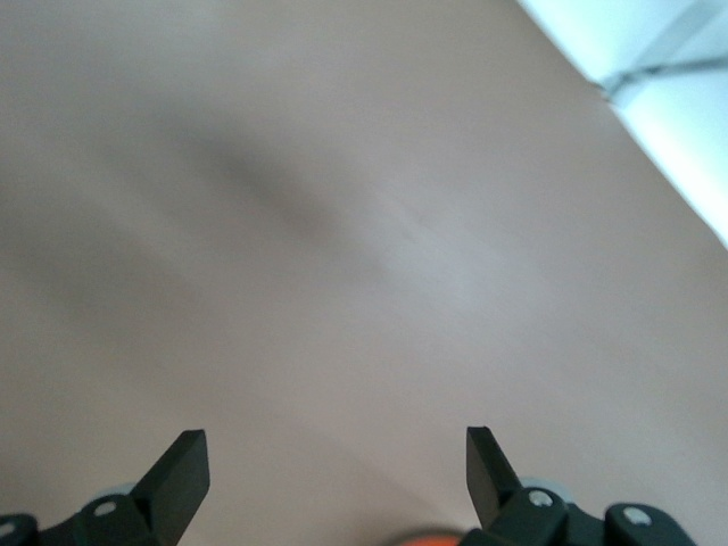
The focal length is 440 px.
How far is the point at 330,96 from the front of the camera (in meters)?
0.42

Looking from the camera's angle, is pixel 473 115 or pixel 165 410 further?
pixel 165 410

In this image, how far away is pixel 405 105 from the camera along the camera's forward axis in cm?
42.1

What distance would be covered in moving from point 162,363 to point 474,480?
16.17 inches

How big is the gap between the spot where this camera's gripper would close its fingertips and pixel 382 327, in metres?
0.30

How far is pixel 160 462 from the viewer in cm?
12.5

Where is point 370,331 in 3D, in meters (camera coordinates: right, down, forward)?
(0.004, 0.059, 0.461)

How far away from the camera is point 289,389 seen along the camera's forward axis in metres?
0.47

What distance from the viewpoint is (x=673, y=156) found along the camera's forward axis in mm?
433

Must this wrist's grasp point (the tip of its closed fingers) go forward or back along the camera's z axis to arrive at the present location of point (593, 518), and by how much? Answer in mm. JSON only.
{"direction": "back", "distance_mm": 59}

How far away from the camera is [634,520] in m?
0.09

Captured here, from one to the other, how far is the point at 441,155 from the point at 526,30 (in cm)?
13.9

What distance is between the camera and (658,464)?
49.7 cm

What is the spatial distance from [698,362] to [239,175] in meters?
0.53

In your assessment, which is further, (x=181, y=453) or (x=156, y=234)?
(x=156, y=234)

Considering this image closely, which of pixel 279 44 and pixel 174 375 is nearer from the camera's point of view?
pixel 279 44

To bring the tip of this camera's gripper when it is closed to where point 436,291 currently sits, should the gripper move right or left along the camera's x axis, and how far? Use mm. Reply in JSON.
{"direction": "right", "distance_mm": 82}

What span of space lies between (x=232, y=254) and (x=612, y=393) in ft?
1.42

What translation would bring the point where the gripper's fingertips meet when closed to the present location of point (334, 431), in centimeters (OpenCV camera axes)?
(-2.4, 11.2, 31.7)

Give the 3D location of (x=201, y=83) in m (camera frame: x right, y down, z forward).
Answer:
(-0.156, -0.181, 0.413)

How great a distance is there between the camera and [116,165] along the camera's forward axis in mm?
425

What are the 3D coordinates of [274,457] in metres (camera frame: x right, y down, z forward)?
(-0.102, 0.202, 0.485)

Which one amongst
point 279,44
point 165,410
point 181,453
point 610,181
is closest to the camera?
point 181,453

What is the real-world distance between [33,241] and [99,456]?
9.47 inches

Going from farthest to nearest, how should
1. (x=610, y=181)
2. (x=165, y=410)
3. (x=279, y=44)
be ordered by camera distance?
(x=165, y=410) > (x=610, y=181) > (x=279, y=44)

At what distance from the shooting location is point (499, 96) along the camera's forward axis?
421 mm

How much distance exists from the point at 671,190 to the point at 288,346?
1.387 ft
